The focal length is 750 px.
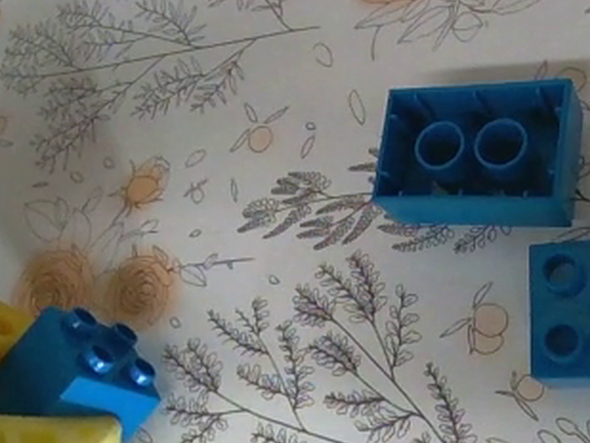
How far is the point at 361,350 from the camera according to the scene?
0.676 feet

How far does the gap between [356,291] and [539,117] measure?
0.069 metres

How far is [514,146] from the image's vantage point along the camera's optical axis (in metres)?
0.189

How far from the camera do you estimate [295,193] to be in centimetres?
23.5

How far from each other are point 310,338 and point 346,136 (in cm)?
6.3

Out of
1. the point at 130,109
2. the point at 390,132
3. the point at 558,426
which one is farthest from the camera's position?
the point at 130,109

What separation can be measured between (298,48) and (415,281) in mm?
93

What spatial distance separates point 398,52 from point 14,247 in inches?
6.42

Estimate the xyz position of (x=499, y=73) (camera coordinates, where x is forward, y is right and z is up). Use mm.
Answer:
(212, 58, 42)

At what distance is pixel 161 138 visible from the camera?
27.1 cm

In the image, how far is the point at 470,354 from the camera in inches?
7.49

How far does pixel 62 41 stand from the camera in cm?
31.6

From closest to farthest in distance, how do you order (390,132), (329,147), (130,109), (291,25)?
(390,132) → (329,147) → (291,25) → (130,109)

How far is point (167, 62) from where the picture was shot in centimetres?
28.1

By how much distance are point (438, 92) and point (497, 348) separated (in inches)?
2.66

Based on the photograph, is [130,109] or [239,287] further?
[130,109]

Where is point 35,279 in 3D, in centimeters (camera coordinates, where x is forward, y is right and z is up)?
(28.1, -9.5, -2.2)

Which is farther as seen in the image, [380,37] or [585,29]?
[380,37]

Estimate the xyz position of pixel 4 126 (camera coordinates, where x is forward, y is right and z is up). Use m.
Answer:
(0.318, -0.118, 0.038)

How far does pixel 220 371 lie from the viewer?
0.746 ft

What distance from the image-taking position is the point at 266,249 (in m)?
0.233

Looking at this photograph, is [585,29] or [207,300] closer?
[585,29]

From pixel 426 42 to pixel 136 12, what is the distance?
0.126 meters
